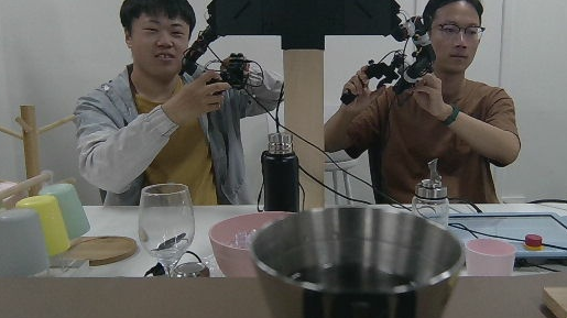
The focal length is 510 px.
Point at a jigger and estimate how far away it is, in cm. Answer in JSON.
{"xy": [359, 280], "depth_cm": 19.0}
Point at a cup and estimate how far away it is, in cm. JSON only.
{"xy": [19, 252], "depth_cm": 68.7}
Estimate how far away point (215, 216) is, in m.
1.23
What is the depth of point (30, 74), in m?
2.43
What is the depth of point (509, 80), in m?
2.53
